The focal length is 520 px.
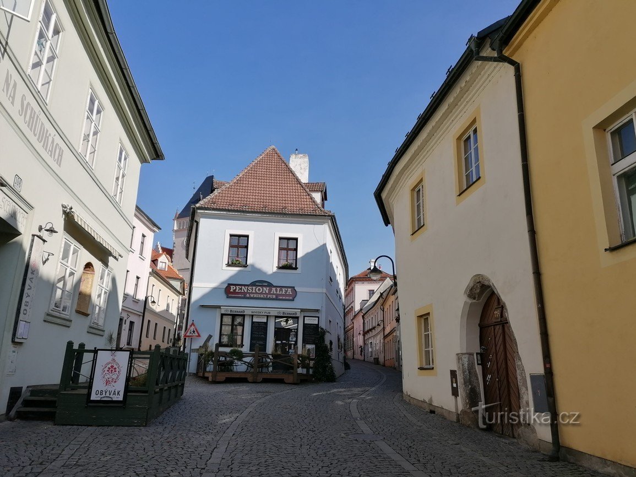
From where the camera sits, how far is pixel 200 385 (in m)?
17.2

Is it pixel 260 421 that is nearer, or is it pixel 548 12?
pixel 548 12

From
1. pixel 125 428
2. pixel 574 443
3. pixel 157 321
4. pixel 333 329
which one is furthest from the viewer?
pixel 157 321

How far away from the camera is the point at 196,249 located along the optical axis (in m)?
22.8

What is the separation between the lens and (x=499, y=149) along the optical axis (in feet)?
28.2

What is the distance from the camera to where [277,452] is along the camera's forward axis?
21.9 feet

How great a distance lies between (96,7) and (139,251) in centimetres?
2734

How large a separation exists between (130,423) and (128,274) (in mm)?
26530

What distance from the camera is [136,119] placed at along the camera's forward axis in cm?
1376

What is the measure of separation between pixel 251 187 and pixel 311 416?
16.1m

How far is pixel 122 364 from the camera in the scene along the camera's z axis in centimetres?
854

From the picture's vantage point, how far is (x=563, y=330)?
21.7 feet

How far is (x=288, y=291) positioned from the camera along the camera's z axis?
22.4 metres

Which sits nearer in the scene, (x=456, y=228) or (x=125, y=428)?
(x=125, y=428)

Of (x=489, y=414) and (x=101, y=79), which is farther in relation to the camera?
(x=101, y=79)

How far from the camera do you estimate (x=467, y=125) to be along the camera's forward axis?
1005 centimetres

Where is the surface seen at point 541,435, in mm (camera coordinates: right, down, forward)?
(2997, 2653, 6930)

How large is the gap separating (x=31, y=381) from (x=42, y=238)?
256 cm

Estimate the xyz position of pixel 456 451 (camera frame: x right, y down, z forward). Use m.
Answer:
(1.88, 2.89, 6.98)

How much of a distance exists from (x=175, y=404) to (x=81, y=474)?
248 inches

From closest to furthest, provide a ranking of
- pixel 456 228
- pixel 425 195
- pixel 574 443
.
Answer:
pixel 574 443 → pixel 456 228 → pixel 425 195

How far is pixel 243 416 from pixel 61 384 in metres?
3.37

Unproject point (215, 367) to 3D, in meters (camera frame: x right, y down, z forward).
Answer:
(-3.77, 4.70, 18.86)
